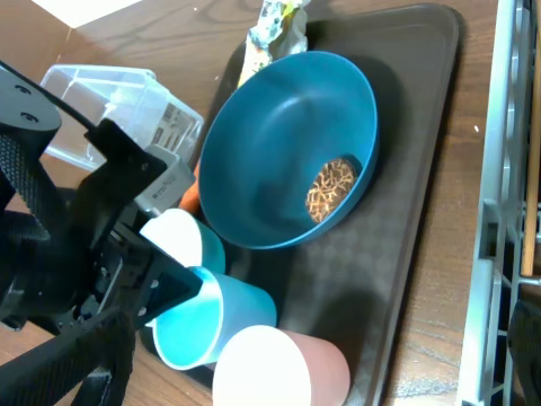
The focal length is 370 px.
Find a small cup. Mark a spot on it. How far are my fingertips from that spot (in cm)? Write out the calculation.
Where the fingertips would meet: pixel (322, 335), depth ≈ 9.5 cm
Small cup: pixel (283, 367), depth ≈ 23.0 cm
Ahead = object depth - fingertip depth = 23.0 - 9.5 = 13.5 cm
Right of the fingertips ≈ -2.5 cm
Down from the fingertips ≈ 7.0 cm
Distance = √(ahead² + right² + down²) = √(13.5² + (-2.5)² + 7.0²) = 15.4 cm
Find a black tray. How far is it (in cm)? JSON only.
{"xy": [333, 280], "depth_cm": 32.6}
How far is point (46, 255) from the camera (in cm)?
20.1
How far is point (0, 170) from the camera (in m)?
0.157
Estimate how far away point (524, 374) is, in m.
0.085
